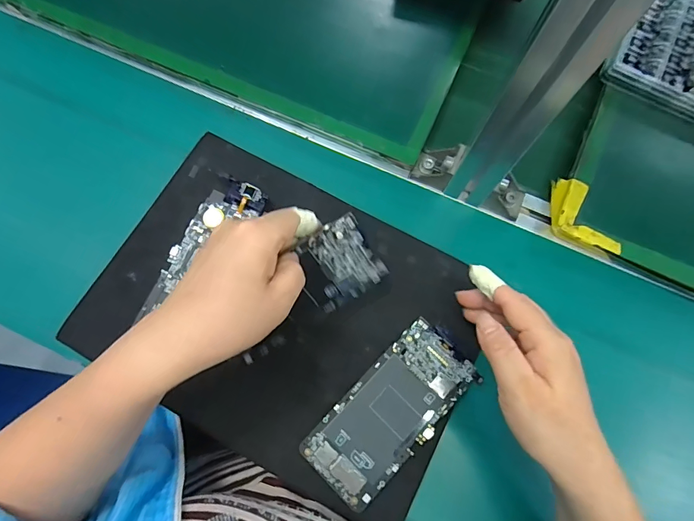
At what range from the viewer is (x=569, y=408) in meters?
0.255

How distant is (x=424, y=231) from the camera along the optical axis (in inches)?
30.18

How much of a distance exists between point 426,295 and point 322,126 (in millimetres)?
203

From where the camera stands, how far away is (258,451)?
0.347 metres

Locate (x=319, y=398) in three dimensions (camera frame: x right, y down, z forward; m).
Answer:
(-0.025, 0.124, 0.367)

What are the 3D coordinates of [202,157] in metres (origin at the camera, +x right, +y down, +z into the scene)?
(-0.148, -0.105, 0.418)

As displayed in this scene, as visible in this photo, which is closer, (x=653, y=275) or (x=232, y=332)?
(x=232, y=332)

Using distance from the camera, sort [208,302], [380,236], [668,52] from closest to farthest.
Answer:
[208,302] < [380,236] < [668,52]

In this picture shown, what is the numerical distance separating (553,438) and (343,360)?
0.180m

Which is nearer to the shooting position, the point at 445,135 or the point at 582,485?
the point at 582,485

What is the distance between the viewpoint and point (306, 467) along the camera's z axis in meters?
0.346

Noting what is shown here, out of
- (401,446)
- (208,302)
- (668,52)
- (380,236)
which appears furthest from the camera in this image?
(668,52)

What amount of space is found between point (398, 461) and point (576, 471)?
0.461ft

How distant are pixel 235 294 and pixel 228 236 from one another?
37 mm

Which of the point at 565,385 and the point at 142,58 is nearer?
the point at 565,385

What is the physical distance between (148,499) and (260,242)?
19.3 centimetres

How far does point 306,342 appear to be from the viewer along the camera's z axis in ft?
1.235

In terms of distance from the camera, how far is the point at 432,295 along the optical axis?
401mm

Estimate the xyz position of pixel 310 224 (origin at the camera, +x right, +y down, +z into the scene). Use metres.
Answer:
(-0.028, -0.027, 0.313)

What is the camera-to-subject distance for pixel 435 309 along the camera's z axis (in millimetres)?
399

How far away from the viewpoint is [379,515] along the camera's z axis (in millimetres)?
334

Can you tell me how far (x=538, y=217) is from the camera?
17.05 inches

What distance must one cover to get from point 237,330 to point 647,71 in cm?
49.3
